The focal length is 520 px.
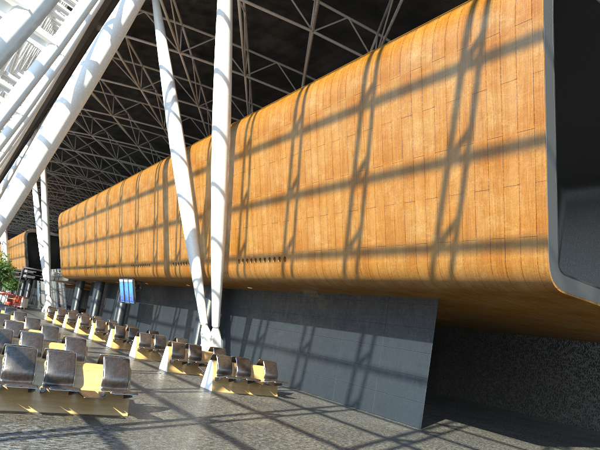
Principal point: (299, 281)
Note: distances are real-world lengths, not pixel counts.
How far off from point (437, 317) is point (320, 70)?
67.5 ft

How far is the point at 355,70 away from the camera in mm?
11702

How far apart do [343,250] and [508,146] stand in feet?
15.3

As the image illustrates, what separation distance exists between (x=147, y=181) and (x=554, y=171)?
18.8 metres

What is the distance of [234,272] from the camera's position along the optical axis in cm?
1694

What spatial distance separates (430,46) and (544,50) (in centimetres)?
239

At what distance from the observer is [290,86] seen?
34.8 m

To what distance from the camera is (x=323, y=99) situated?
1261 centimetres

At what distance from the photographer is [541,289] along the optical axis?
8.57 meters

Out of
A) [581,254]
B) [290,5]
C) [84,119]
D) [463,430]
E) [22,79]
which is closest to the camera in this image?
[22,79]

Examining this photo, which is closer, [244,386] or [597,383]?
[244,386]

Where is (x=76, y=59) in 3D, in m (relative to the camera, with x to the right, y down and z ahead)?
(-11.97, -11.87, 27.67)

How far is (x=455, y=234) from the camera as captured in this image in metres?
9.59

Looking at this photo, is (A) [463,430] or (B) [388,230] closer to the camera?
(B) [388,230]

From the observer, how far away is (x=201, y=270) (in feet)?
60.8

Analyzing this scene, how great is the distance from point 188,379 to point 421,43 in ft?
32.2

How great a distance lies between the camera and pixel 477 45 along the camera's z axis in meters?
8.99

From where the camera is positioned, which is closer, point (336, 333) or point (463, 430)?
point (463, 430)

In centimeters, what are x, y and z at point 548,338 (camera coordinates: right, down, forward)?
(997, 230, 2070)

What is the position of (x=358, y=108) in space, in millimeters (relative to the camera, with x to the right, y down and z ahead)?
(1306, -3863, 11576)

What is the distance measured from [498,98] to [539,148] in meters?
1.21

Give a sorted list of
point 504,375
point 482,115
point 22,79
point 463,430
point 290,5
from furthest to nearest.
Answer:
point 290,5 > point 504,375 > point 463,430 > point 482,115 > point 22,79

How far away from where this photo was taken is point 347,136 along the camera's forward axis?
11944mm
